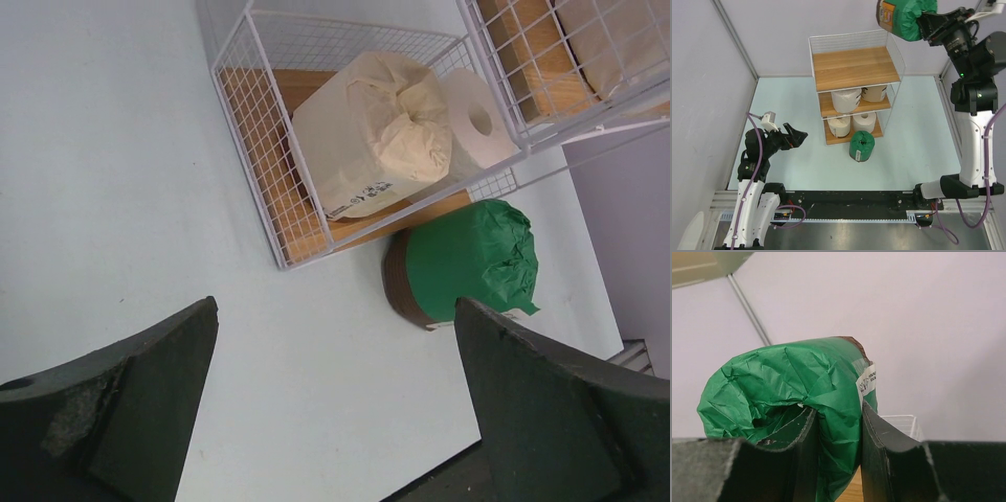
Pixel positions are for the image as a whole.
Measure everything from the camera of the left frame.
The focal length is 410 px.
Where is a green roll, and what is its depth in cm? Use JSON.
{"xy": [466, 262], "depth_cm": 35.6}
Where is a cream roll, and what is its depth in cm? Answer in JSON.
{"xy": [372, 137], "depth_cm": 28.8}
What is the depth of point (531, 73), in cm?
17.9
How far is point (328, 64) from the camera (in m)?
0.45
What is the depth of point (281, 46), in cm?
41.1
